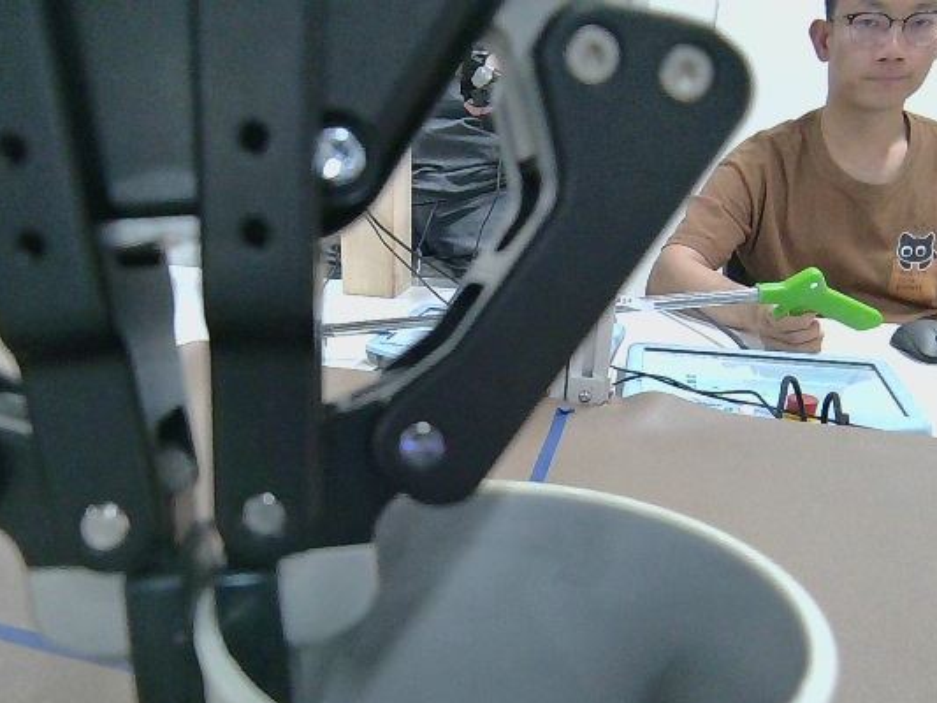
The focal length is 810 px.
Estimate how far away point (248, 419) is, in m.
0.10
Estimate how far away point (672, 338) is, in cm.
112.5
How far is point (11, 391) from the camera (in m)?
0.11
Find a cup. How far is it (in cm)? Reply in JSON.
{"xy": [573, 666], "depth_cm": 15.0}
